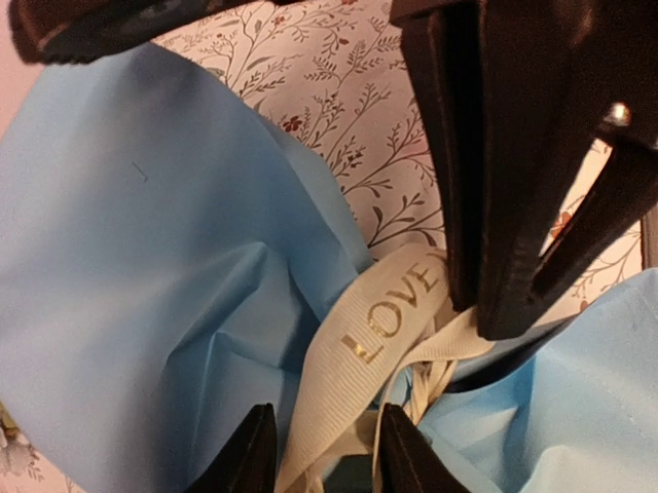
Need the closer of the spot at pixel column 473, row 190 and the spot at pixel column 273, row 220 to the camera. It's the spot at pixel column 473, row 190.
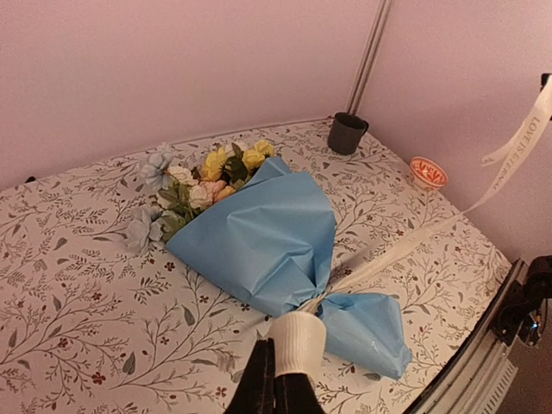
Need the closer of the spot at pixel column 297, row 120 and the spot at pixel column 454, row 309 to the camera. It's the spot at pixel column 454, row 309.
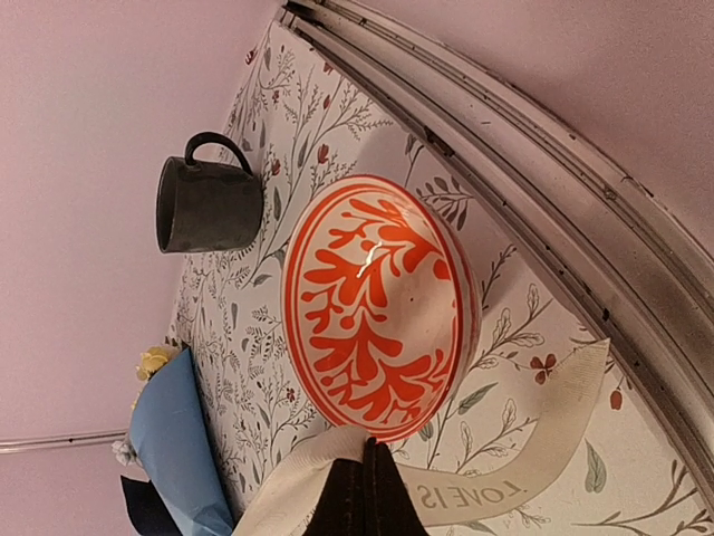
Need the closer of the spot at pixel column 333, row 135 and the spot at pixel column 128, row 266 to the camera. It's the spot at pixel column 333, row 135.
